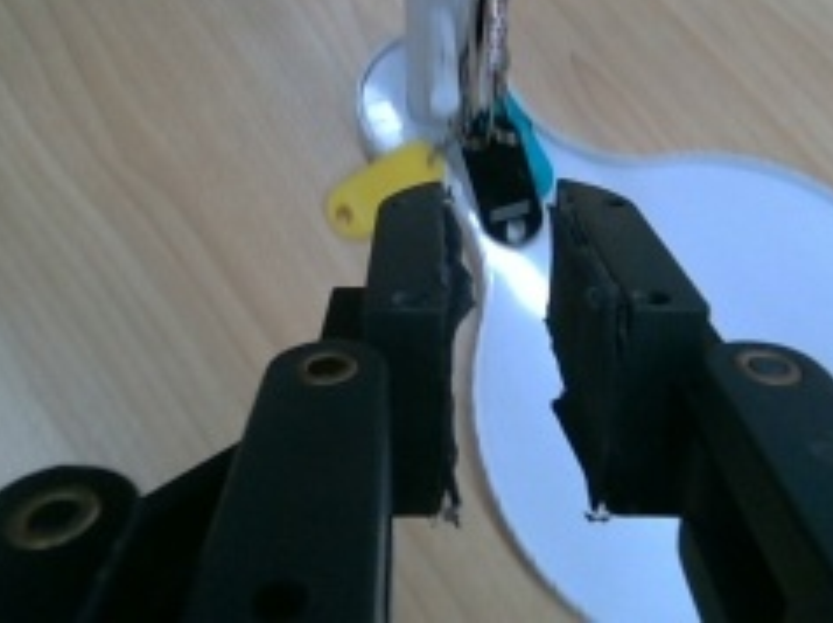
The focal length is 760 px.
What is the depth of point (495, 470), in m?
0.24
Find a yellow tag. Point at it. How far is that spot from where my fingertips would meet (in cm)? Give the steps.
Where the fingertips would meet: pixel (496, 246), depth ≈ 11.2 cm
Yellow tag: pixel (407, 166), depth ≈ 28.0 cm
Forward = object depth - fingertip depth = 28.0 - 11.2 = 16.8 cm
Right of the fingertips ≈ -1.9 cm
Down from the fingertips ≈ -2.0 cm
Total distance = √(forward² + right² + down²) = √(16.8² + (-1.9)² + (-2.0)²) = 17.0 cm
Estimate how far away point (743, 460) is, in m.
0.06
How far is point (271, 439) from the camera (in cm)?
6.2
